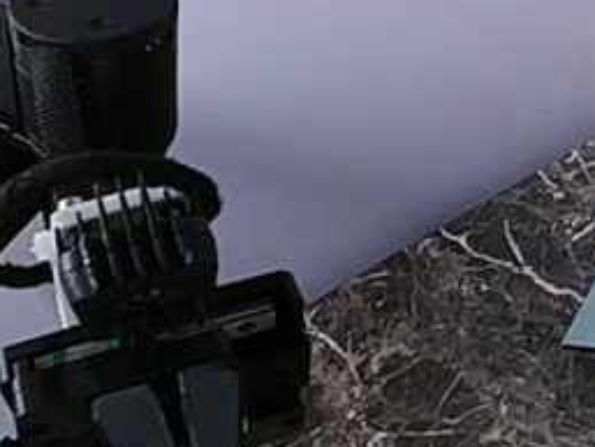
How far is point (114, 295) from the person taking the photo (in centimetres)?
23.6

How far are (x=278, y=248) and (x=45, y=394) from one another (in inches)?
22.80

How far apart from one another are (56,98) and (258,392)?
12.0 cm

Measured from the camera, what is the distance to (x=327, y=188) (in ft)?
2.603

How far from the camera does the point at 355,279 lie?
31.06 inches

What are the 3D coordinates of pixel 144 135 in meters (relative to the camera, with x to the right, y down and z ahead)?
(-0.052, -0.031, 0.268)

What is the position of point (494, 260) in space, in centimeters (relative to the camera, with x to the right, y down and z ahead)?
(17.7, 3.2, 69.9)

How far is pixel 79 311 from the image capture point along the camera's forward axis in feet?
0.771

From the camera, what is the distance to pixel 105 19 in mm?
245

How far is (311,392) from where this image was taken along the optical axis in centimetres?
67.3

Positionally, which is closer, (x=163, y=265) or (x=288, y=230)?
(x=163, y=265)

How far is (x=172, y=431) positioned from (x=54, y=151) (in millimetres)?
104

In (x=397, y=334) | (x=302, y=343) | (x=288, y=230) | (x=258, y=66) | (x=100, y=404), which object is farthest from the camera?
(x=288, y=230)

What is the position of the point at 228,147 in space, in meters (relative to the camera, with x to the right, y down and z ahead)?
(-0.066, -0.073, 0.756)

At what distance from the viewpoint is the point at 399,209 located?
81.8 cm

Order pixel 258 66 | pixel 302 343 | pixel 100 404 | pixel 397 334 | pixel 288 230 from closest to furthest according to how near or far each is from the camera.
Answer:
1. pixel 100 404
2. pixel 302 343
3. pixel 397 334
4. pixel 258 66
5. pixel 288 230

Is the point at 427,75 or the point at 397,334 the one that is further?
the point at 427,75

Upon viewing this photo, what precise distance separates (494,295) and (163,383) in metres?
0.471

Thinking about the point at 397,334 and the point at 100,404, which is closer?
the point at 100,404

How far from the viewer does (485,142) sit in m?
0.813

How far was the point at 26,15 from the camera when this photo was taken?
24.5 centimetres

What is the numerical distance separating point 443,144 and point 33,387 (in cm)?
63.4

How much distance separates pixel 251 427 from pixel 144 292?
0.213 feet
